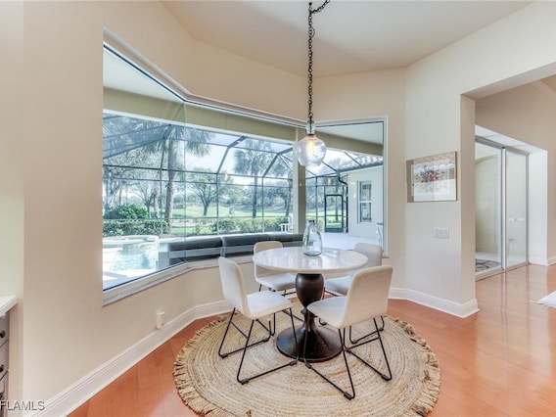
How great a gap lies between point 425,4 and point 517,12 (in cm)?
92

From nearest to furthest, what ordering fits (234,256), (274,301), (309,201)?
1. (274,301)
2. (234,256)
3. (309,201)

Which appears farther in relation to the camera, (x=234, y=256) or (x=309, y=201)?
(x=309, y=201)

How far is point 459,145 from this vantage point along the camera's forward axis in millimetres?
2878

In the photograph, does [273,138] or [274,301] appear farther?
[273,138]

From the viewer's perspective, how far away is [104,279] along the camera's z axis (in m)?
2.09

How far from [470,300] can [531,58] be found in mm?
2610

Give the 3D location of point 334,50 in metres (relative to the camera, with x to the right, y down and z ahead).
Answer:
(0.70, -1.94, 3.13)

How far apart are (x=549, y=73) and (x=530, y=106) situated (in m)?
3.13

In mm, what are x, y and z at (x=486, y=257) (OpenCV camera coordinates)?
(4448, 1054, 5291)

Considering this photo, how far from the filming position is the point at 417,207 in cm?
334

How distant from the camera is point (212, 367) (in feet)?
6.86

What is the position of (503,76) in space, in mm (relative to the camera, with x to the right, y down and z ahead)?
(2292, -1335, 2505)

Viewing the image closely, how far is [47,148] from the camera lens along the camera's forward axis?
1.63 meters

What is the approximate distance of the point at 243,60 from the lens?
3.33 metres

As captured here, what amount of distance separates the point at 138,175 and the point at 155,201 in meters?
0.33

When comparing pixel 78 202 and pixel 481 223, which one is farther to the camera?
pixel 481 223

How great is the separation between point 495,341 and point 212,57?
427 centimetres

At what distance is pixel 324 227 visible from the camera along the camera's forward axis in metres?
4.94

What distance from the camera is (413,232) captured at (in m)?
3.39

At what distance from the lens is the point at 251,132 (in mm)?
3686

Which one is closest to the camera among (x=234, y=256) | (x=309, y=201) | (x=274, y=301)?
(x=274, y=301)

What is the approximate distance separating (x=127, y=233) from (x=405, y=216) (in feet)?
10.9
